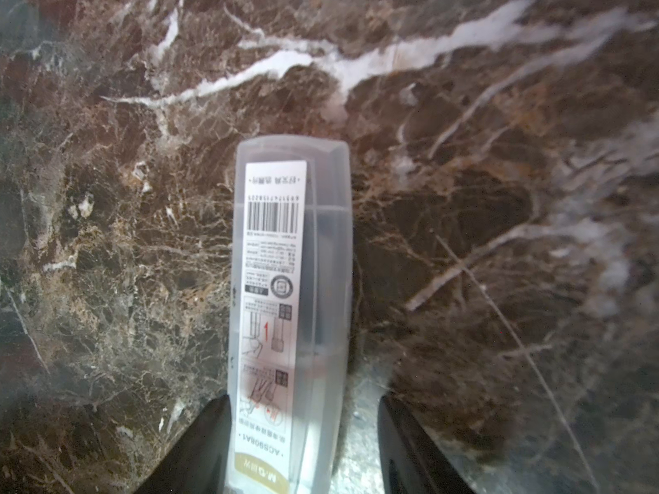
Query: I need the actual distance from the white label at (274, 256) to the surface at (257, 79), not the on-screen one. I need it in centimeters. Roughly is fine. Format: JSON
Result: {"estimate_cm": 7}
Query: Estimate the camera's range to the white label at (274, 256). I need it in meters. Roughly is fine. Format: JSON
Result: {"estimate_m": 0.09}
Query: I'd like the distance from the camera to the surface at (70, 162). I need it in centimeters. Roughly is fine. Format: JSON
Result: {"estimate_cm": 16}
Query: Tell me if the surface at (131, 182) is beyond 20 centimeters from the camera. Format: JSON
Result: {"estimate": false}
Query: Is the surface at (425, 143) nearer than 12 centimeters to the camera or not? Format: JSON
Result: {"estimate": true}
